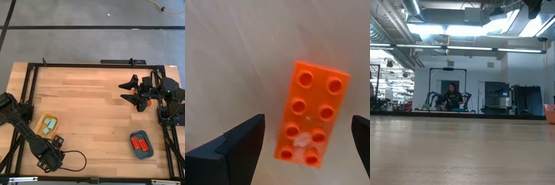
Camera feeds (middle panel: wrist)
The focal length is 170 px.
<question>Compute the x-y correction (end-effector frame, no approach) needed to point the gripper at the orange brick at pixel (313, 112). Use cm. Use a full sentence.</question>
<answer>Relative to where the gripper currently aims, the orange brick at pixel (313, 112) lies 0.3 centimeters right and 0.7 centimeters up.</answer>
